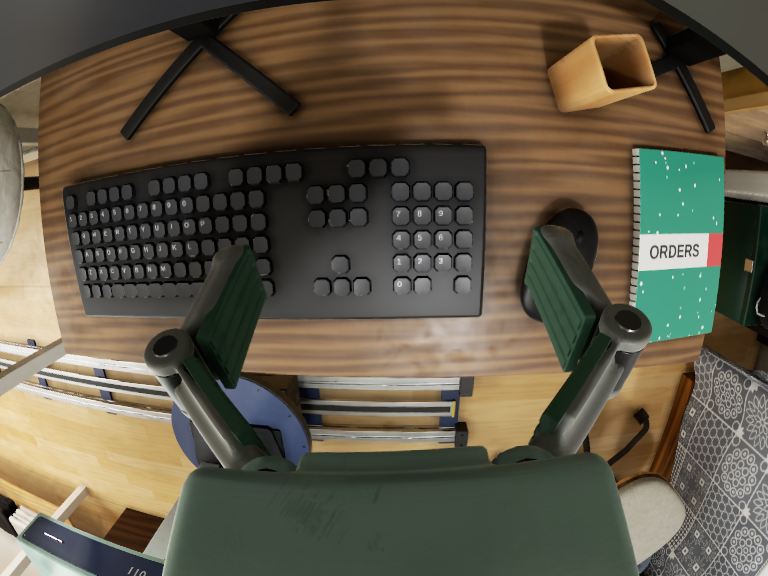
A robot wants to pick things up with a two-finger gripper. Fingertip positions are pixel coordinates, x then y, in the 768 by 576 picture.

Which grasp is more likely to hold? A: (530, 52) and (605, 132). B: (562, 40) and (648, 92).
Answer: B

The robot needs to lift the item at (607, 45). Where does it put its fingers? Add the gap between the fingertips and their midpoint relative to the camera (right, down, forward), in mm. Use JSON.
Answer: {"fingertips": [[567, 34], [641, 108]], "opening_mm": 84, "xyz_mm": [174, -170, 243]}

